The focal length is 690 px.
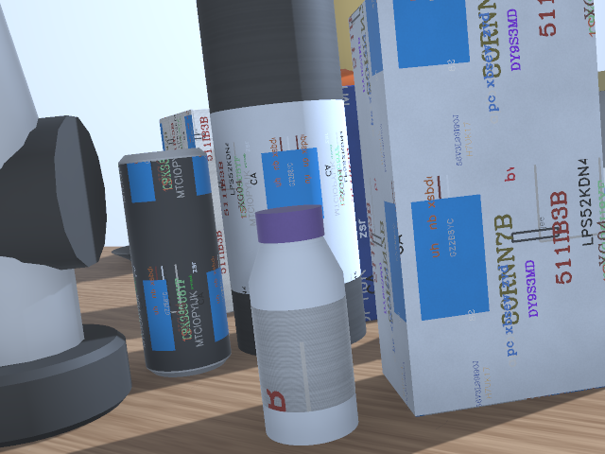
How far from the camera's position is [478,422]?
0.30 meters

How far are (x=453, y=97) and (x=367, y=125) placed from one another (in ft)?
0.17

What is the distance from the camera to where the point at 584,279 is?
12.56 inches

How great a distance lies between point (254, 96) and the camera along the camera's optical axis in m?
0.41

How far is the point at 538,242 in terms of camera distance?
315 millimetres

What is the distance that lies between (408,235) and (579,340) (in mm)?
97

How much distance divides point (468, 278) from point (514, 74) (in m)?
0.09

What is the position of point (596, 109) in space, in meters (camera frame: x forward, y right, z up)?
(0.311, 0.133, 0.053)

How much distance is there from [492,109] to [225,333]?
215 millimetres

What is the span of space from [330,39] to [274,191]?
102 mm

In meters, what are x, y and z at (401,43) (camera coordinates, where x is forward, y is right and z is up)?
(0.298, 0.043, 0.079)

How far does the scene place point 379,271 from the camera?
0.36 m

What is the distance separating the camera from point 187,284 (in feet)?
1.33

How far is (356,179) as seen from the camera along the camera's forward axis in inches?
19.03

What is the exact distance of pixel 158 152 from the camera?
15.73 inches

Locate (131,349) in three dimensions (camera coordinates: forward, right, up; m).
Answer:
(0.490, -0.120, -0.086)

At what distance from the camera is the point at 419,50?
0.30m
